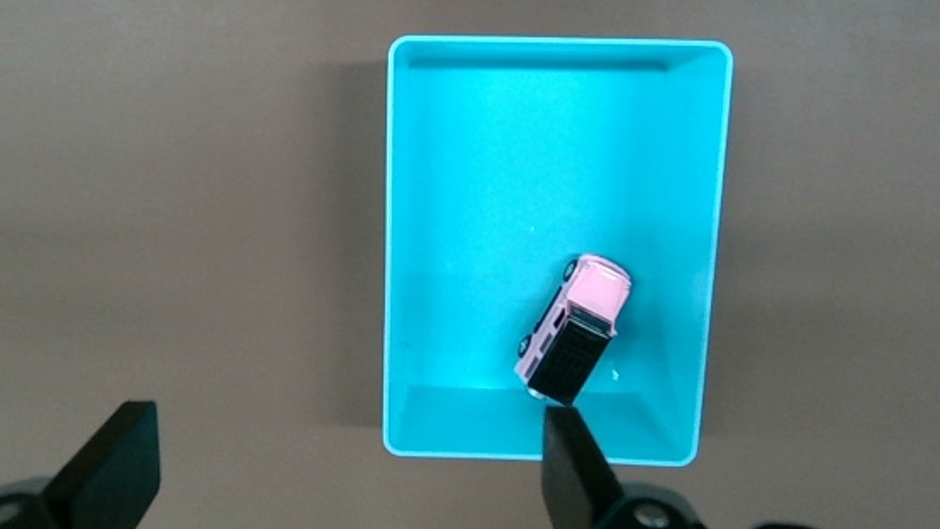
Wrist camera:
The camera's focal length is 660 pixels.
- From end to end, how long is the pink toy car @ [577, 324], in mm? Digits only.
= 127
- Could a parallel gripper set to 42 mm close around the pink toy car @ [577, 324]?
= No
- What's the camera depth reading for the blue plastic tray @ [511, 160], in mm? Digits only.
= 570
